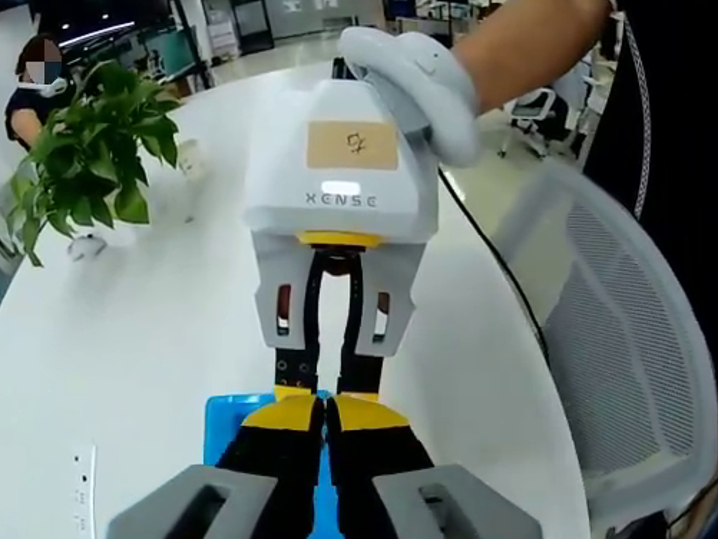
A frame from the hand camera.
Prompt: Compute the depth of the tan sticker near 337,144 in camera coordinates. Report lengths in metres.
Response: 0.081 m

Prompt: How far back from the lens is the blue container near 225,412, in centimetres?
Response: 26.3 cm

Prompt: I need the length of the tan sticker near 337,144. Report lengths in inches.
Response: 1.0 in

